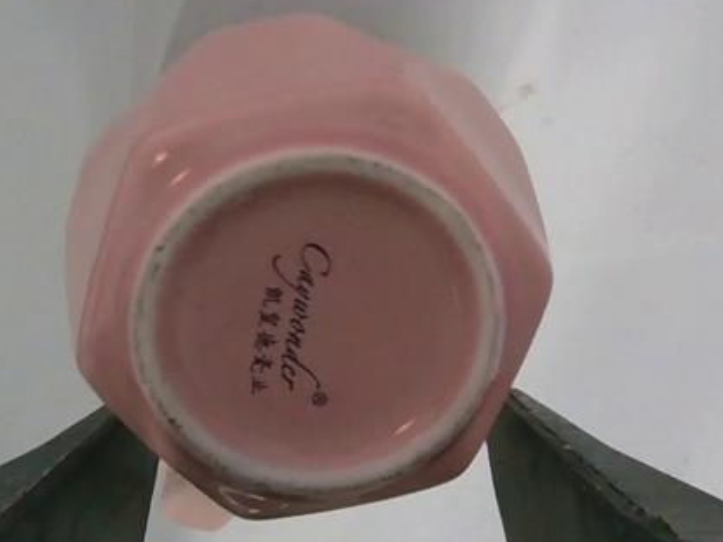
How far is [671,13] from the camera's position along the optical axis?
0.658 feet

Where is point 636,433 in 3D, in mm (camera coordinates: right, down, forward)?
(86, 51, 235)

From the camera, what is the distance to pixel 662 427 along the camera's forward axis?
0.774ft

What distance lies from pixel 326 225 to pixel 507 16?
124 mm

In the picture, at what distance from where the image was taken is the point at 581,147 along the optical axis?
0.21m

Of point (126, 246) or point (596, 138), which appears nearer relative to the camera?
point (126, 246)

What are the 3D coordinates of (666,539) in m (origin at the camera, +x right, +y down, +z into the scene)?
(0.031, 0.027, 0.075)

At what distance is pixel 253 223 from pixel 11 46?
0.410 feet

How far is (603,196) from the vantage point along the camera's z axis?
0.21 m

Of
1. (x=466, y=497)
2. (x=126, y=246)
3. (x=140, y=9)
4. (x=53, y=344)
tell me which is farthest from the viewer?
(x=466, y=497)

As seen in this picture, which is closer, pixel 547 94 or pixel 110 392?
pixel 110 392

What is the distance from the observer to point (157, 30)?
0.610 feet

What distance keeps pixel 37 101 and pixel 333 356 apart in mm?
129

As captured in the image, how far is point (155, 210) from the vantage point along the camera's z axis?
0.09 m

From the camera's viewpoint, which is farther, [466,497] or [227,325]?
[466,497]

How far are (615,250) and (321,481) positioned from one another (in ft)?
0.47

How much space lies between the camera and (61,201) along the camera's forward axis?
0.636 ft

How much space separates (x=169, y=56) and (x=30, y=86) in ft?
0.12

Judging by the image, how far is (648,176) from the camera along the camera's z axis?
0.696ft

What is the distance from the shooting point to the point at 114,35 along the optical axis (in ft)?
0.61

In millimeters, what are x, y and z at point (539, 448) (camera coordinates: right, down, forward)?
(27, 28, 116)

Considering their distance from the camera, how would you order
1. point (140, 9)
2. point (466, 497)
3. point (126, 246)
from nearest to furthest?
point (126, 246), point (140, 9), point (466, 497)

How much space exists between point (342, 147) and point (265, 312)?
0.076 feet
